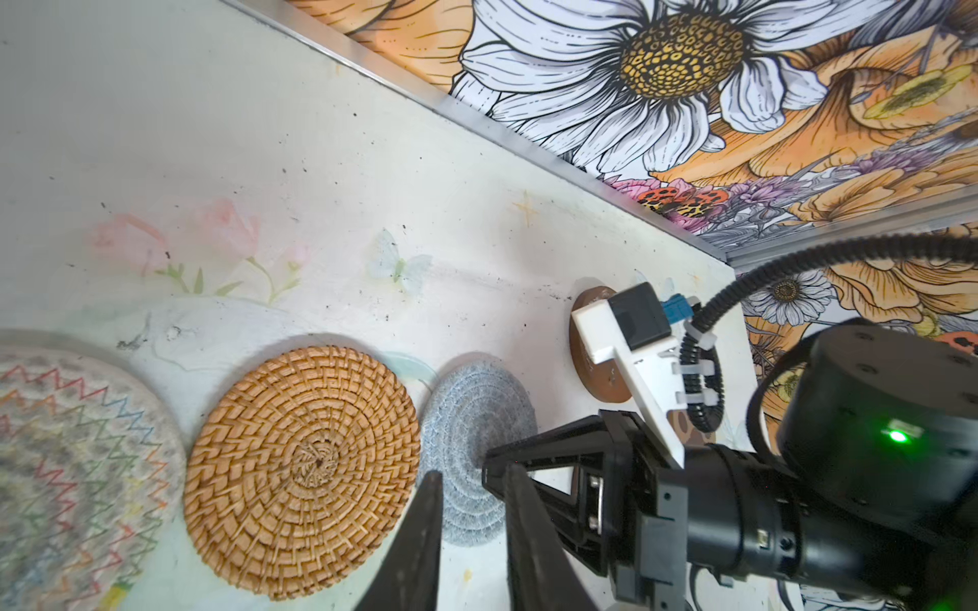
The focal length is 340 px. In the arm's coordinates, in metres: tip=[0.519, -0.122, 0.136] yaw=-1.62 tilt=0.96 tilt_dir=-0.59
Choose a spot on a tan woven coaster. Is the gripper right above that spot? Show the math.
Tan woven coaster: at (303, 459)
Where the gripper would land: (345, 456)
Gap right in the image ≈ -0.020 m
Gap up in the image ≈ 0.000 m
Image right, in the arm's axes = (cos(yaw), sin(yaw)) = (cos(-1.62), sin(-1.62)) = (-0.049, -0.999)
Image up, in the arm's axes = (-sin(yaw), cos(yaw)) = (0.999, -0.049)
Move = gap right × image right + gap up × image up = -0.020 × (-0.049, -0.999) + 0.000 × (0.999, -0.049) = (0.001, 0.020) m
New position = tip + move = (0.519, -0.122) + (0.001, 0.020) = (0.520, -0.102) m
Length of the move = √(0.001² + 0.020²) = 0.02002 m
Lined up (within 0.02 m)? 0.02002 ≥ 0.02, so no
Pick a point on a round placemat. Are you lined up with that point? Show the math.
Round placemat: at (480, 414)
Where the gripper would land: (345, 456)
Gap right in the image ≈ 0.089 m
Gap up in the image ≈ 0.018 m
Image right, in the arm's axes = (cos(yaw), sin(yaw)) = (cos(-1.62), sin(-1.62)) = (-0.049, -0.999)
Image up, in the arm's axes = (-sin(yaw), cos(yaw)) = (0.999, -0.049)
Move = gap right × image right + gap up × image up = 0.089 × (-0.049, -0.999) + 0.018 × (0.999, -0.049) = (0.014, -0.090) m
New position = tip + move = (0.519, -0.122) + (0.014, -0.090) = (0.533, -0.212) m
Length of the move = √(0.014² + (-0.090)²) = 0.091 m
Lined up (within 0.02 m)? 0.091 ≥ 0.02, so no
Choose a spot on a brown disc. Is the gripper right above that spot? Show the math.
Brown disc: at (602, 380)
Where the gripper would land: (345, 456)
Gap right in the image ≈ 0.232 m
Gap up in the image ≈ 0.046 m
Image right, in the arm's axes = (cos(yaw), sin(yaw)) = (cos(-1.62), sin(-1.62)) = (-0.049, -0.999)
Image up, in the arm's axes = (-sin(yaw), cos(yaw)) = (0.999, -0.049)
Move = gap right × image right + gap up × image up = 0.232 × (-0.049, -0.999) + 0.046 × (0.999, -0.049) = (0.035, -0.234) m
New position = tip + move = (0.519, -0.122) + (0.035, -0.234) = (0.554, -0.356) m
Length of the move = √(0.035² + (-0.234)²) = 0.237 m
Lined up (within 0.02 m)? 0.237 ≥ 0.02, so no
